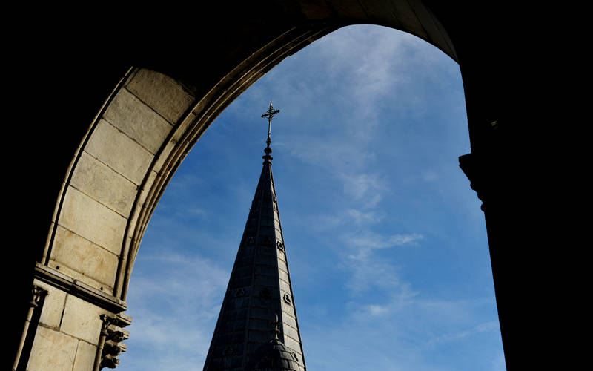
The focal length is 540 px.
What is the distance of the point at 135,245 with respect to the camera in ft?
22.9

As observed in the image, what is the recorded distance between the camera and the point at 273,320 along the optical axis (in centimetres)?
3012

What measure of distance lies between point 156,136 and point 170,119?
1.06ft

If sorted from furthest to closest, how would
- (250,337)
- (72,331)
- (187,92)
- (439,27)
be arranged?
1. (250,337)
2. (187,92)
3. (72,331)
4. (439,27)

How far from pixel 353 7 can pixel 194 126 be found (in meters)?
2.75

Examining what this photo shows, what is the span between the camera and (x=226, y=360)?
2931 cm

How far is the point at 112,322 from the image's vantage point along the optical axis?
638cm

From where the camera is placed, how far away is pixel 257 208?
37.2 m

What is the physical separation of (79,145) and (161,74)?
142cm

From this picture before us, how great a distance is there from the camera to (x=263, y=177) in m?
39.4

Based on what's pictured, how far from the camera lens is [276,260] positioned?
33781 mm

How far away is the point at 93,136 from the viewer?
21.6 ft

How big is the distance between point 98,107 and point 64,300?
2314mm

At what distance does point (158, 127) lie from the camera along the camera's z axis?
724 centimetres

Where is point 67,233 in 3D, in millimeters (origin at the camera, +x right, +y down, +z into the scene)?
(-2665, 555, 6230)

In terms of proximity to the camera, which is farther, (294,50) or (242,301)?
(242,301)

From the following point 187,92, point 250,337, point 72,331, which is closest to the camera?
point 72,331

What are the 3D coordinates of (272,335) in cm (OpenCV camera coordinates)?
(-133, 827, 2955)

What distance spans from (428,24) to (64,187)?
174 inches

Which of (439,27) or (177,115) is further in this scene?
(177,115)

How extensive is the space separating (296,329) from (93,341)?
26281 millimetres

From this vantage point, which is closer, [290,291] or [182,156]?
[182,156]

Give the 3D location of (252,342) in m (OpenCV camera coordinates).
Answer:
(-2.42, 8.61, 29.44)
